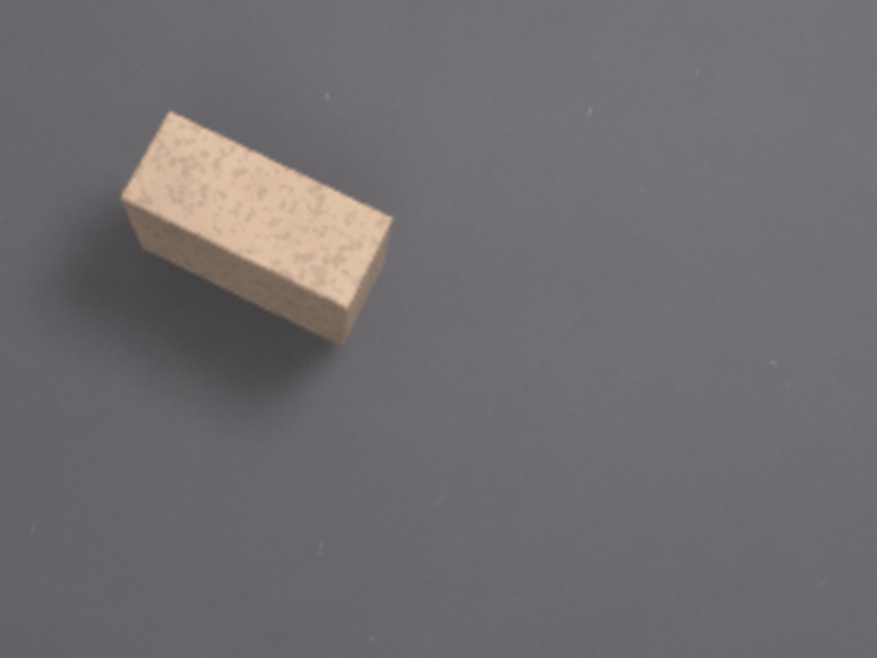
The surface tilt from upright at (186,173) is 90°.
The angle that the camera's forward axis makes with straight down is 13°.
